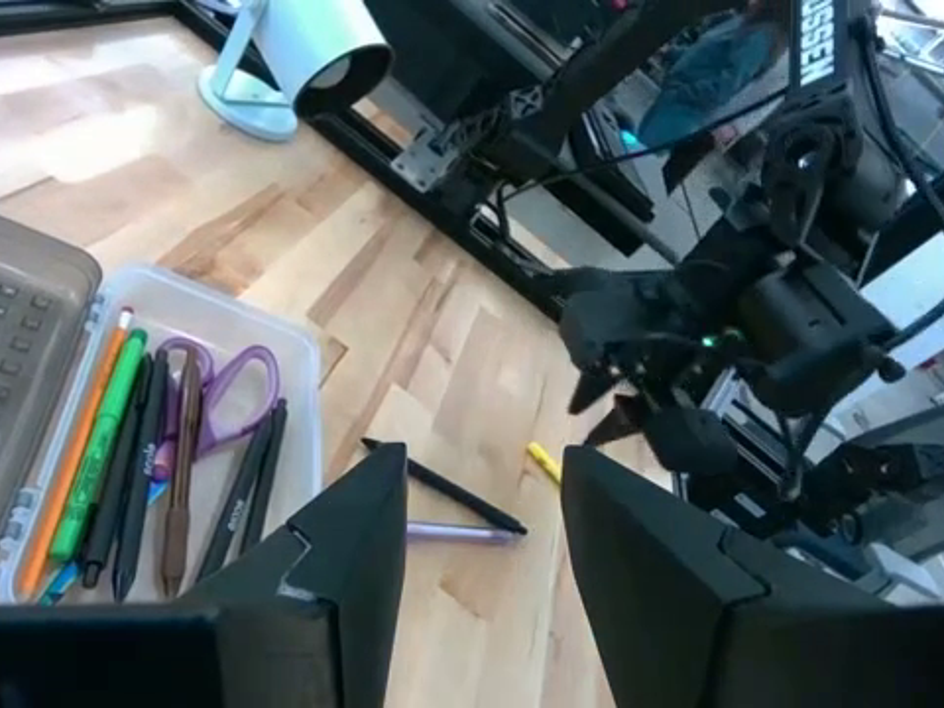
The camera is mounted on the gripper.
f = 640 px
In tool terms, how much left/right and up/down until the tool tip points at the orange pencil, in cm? left by 18.3 centimetres, then down by 12.2 centimetres
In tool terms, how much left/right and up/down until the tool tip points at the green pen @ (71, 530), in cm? left by 17.3 centimetres, then down by 11.5 centimetres
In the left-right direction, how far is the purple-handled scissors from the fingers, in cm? left by 14.3 centimetres
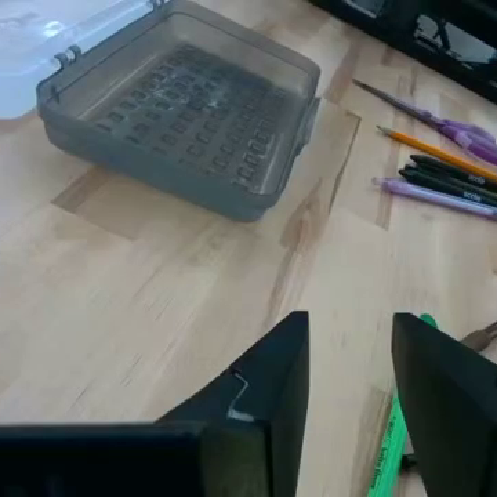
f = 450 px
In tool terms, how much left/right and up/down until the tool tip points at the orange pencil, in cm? right by 6.7 centimetres, then up by 1.8 centimetres
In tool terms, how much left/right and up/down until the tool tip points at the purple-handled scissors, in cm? right by 14.6 centimetres, then up by 1.6 centimetres
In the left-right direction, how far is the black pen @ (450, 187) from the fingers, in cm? right by 10.4 centimetres
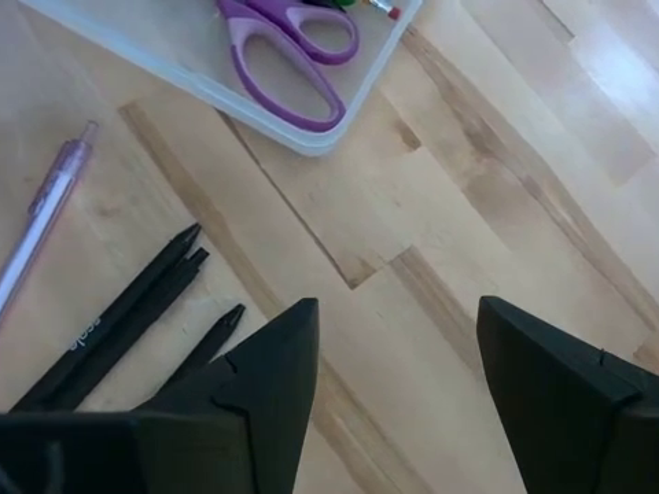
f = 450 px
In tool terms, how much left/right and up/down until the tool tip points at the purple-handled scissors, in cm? left by 6.8 centimetres, then up by 8.4 centimetres
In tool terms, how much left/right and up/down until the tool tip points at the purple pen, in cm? left by 15.8 centimetres, then up by 2.2 centimetres
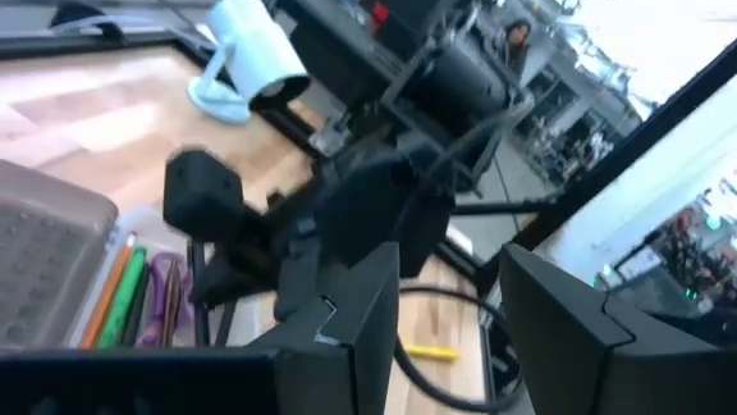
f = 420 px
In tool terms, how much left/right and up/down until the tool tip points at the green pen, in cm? left by 24.2 centimetres, then down by 13.5 centimetres
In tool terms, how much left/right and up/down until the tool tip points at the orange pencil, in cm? left by 25.0 centimetres, then down by 13.7 centimetres
